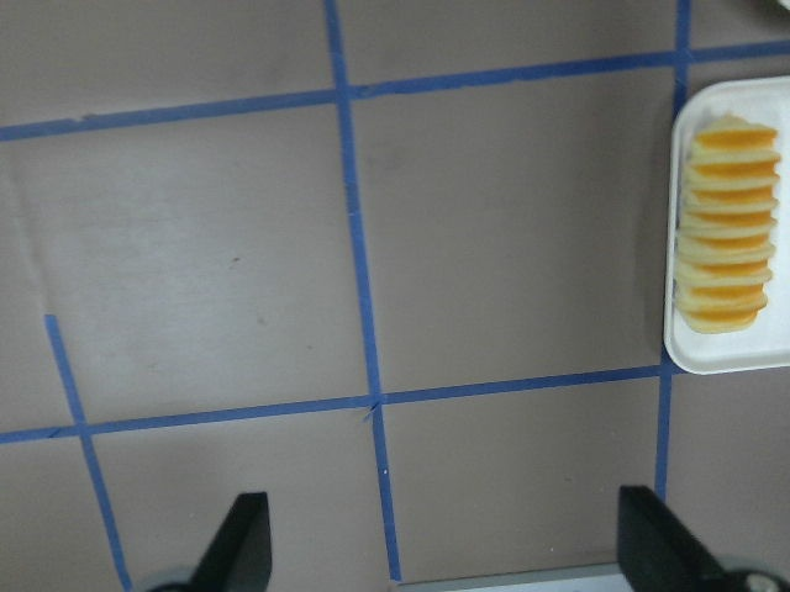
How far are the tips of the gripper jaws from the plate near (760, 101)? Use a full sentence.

Measured at the fingertips, my distance to the plate near (760, 101) is 0.401 m.

